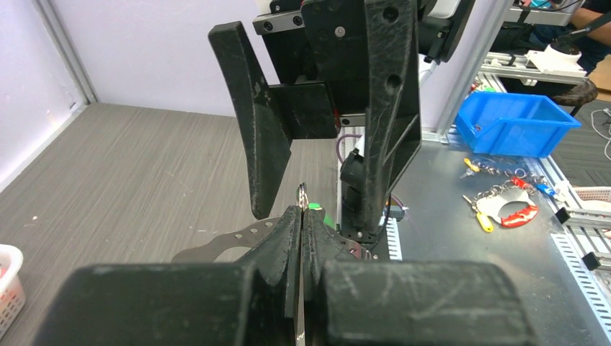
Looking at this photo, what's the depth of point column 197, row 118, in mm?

The camera is 870 millimetres from point column 197, row 118.

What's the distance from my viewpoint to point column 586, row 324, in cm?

Somewhere near 53.5 centimetres.

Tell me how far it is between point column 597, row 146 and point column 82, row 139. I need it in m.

Just about 3.118 metres.

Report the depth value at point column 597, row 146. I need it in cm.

Approximately 228.2 centimetres.

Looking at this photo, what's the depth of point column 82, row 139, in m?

Roughly 0.779 metres from the viewpoint.

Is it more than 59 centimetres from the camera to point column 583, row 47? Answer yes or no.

yes

